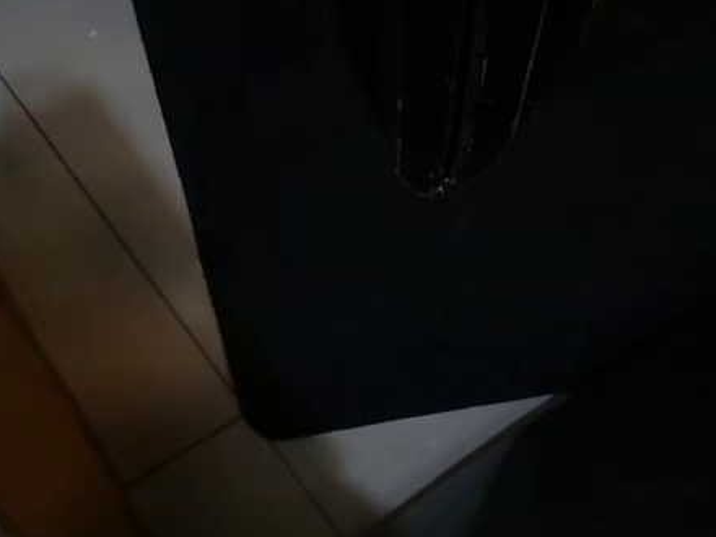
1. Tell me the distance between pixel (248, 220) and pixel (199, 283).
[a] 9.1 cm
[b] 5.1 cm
a
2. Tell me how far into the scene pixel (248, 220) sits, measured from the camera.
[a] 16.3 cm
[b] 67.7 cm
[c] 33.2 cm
b
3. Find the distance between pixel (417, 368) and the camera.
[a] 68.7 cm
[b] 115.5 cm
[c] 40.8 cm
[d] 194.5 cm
a
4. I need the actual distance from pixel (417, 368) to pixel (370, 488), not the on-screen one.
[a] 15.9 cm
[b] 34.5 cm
a
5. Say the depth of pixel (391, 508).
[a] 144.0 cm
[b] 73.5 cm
b
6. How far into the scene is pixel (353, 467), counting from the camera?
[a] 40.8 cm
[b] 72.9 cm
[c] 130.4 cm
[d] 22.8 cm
b
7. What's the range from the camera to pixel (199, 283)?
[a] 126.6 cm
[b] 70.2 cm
b
